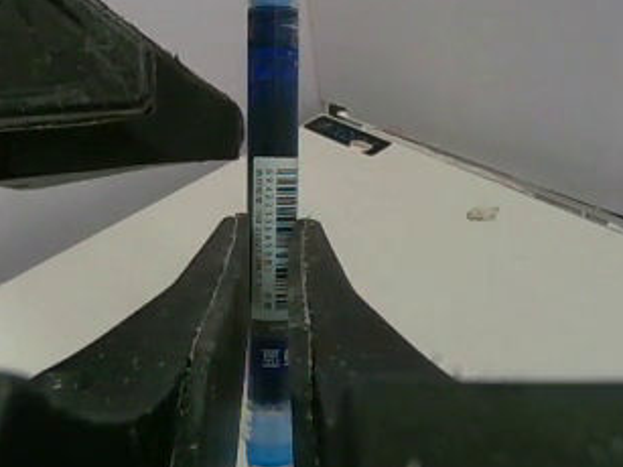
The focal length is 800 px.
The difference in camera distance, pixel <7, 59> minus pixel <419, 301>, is -50 centimetres.
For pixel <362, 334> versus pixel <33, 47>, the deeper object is pixel <33, 47>.
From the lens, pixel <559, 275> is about 66 centimetres away.
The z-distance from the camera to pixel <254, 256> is 14 centimetres.
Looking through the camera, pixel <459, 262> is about 68 centimetres away.
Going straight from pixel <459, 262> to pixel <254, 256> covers 55 centimetres.
